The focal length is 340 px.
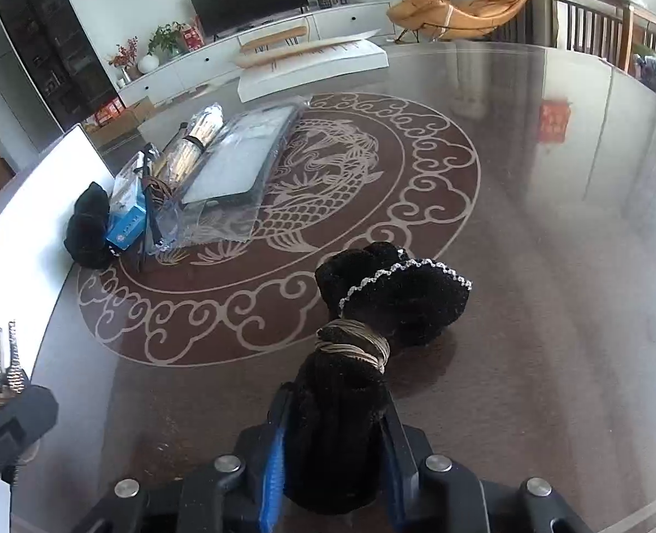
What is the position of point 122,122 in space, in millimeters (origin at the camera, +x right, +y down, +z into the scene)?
(-1742, -1312, 2320)

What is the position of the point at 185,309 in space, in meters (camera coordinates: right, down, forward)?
(-0.088, 0.024, 0.193)

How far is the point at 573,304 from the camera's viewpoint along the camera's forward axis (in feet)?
0.454

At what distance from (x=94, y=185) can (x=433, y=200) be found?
0.993 feet

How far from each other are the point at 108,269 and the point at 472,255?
0.280 meters

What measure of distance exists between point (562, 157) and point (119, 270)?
37.4cm

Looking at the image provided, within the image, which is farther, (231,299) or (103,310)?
(103,310)

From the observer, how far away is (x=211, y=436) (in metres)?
0.137

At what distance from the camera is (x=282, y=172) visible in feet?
0.873

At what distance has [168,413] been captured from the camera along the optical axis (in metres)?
0.150

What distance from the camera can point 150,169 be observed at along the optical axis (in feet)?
0.899

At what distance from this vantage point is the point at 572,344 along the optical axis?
0.413 ft

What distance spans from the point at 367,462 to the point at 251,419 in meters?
0.072

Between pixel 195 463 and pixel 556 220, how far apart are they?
24.6 cm

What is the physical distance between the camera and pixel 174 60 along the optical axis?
7.500ft

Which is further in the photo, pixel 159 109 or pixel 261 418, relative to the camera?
pixel 159 109

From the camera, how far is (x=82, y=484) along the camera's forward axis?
12.8 cm

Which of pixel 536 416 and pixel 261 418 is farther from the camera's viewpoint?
pixel 261 418

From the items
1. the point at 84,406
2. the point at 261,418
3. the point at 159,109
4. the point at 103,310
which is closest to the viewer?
the point at 261,418

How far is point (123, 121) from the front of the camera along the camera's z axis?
2316 millimetres

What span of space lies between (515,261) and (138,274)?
0.841 ft

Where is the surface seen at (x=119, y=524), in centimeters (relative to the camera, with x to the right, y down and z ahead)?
(-4.7, 5.4, 4.6)

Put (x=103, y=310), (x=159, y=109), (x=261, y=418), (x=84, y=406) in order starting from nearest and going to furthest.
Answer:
(x=261, y=418), (x=84, y=406), (x=103, y=310), (x=159, y=109)
